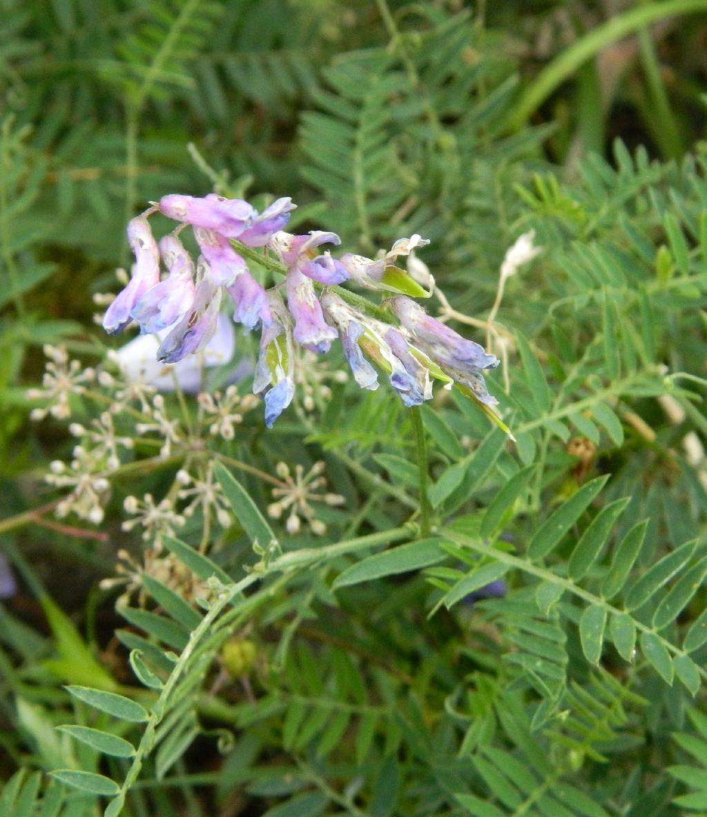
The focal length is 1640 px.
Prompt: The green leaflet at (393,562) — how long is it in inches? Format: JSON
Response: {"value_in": 0.6}

